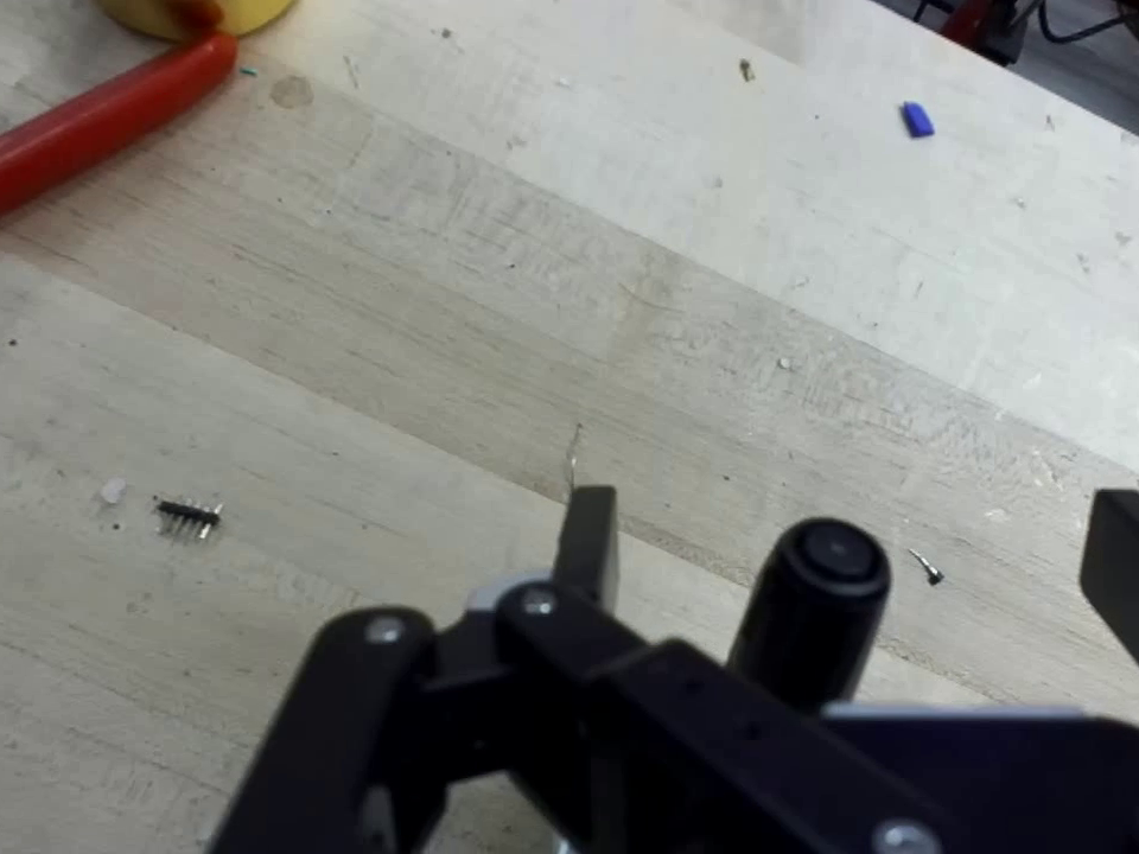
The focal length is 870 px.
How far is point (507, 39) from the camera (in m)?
0.297
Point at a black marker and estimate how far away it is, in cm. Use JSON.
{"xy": [813, 618], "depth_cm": 13.0}
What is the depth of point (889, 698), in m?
0.261
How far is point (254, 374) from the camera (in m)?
0.250
